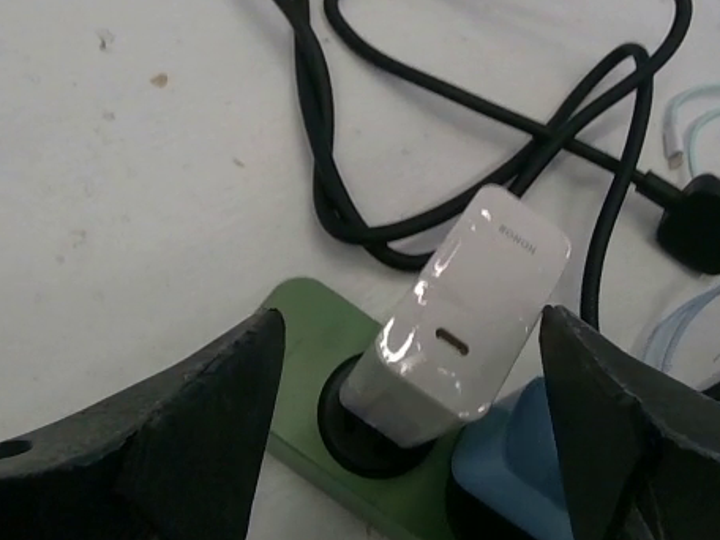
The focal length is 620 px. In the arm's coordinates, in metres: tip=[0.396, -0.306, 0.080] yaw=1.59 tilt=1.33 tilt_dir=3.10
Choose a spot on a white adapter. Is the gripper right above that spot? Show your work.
White adapter: pixel (431, 375)
Going straight down, the gripper lands at: (413, 319)
Error right in the picture ≈ 0.003 m
Error up in the picture ≈ -0.015 m
Picture right, in the arm's axes = (cos(yaw), sin(yaw)) = (cos(1.59), sin(1.59)) = (-0.019, 1.000)
Picture up, in the arm's axes = (-sin(yaw), cos(yaw)) = (-1.000, -0.019)
Move = error right · picture right + error up · picture up = 0.003 · (-0.019, 1.000) + (-0.015) · (-1.000, -0.019) = (0.015, 0.003) m
Target = tip + move = (0.396, -0.306) + (0.015, 0.003) = (0.411, -0.303) m
Distance to move = √(0.015² + 0.003²) = 0.015 m
Lined up (within 0.02 m)? 0.015 < 0.02, so yes
